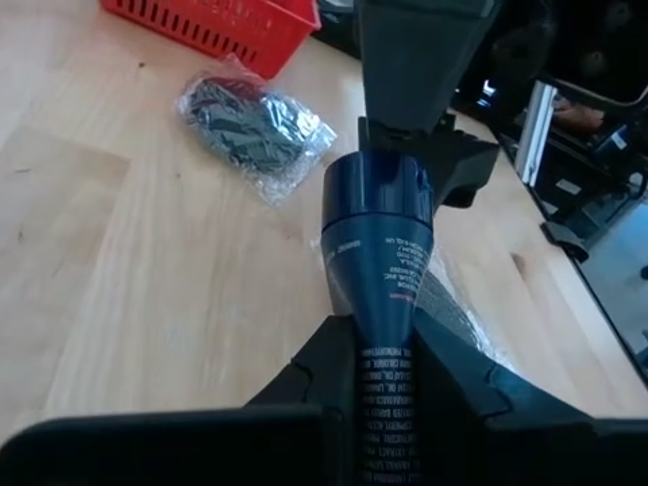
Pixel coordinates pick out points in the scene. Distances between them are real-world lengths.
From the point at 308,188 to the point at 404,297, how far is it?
19.3 cm

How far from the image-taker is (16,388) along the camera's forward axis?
135 mm

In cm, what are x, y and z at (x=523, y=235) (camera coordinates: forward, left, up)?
(38.5, -17.9, 0.7)

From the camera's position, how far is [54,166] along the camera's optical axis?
197 millimetres

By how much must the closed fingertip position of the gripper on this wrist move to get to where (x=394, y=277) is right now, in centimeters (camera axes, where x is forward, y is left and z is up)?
(-1.7, -0.1, 1.3)

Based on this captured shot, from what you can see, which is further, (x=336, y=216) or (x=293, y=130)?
(x=293, y=130)

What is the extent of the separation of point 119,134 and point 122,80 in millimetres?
52

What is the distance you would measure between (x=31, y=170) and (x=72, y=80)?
77mm

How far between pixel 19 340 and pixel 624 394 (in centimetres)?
34.8

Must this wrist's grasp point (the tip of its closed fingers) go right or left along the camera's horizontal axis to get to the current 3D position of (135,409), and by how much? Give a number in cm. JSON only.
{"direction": "left", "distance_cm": 7.7}

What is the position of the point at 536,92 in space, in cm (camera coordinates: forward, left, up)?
(49.5, -24.5, 17.4)

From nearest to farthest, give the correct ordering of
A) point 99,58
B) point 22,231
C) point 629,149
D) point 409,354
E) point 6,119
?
point 409,354
point 22,231
point 6,119
point 99,58
point 629,149

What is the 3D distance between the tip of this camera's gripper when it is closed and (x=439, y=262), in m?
0.192

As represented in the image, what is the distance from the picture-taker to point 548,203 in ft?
2.125

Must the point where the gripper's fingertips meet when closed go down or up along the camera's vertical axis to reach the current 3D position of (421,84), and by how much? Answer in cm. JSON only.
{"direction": "up", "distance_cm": 5.7}

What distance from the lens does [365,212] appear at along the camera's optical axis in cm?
9.9

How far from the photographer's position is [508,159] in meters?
0.504

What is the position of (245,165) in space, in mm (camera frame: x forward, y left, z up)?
(260, 46, 46)

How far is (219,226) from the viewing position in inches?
8.66

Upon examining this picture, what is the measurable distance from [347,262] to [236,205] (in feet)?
0.494

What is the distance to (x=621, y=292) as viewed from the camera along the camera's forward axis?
76.67 inches

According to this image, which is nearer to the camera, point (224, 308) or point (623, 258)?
point (224, 308)

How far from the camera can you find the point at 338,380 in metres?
0.069

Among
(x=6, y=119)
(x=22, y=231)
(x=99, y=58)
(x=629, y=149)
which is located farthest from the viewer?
(x=629, y=149)

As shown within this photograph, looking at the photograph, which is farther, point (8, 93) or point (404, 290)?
point (8, 93)

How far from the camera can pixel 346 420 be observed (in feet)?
0.194
